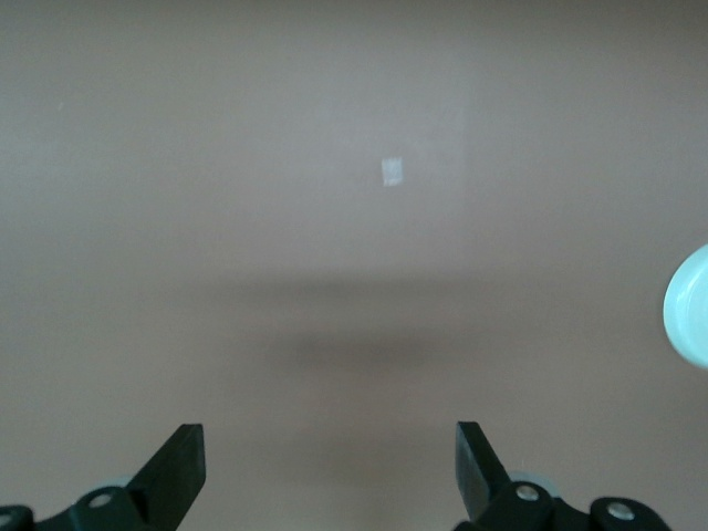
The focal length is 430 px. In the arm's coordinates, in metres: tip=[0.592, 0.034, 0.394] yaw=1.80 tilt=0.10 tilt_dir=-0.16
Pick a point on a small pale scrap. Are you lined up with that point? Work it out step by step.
Small pale scrap: at (392, 166)
Going straight down, the gripper lands at: (361, 261)
Error right in the picture ≈ 0.039 m
Error up in the picture ≈ 0.119 m
Picture right, in the arm's axes = (cos(yaw), sin(yaw)) = (cos(1.80), sin(1.80)) = (-0.227, 0.974)
Picture up, in the arm's axes = (-sin(yaw), cos(yaw)) = (-0.974, -0.227)
Move = error right · picture right + error up · picture up = 0.039 · (-0.227, 0.974) + 0.119 · (-0.974, -0.227) = (-0.125, 0.011) m
Goal = tip + move = (0.592, 0.034) + (-0.125, 0.011) = (0.467, 0.045) m
Length of the move = √((-0.125)² + 0.011²) = 0.125 m
Lined up (within 0.02 m)? 0.125 ≥ 0.02, so no
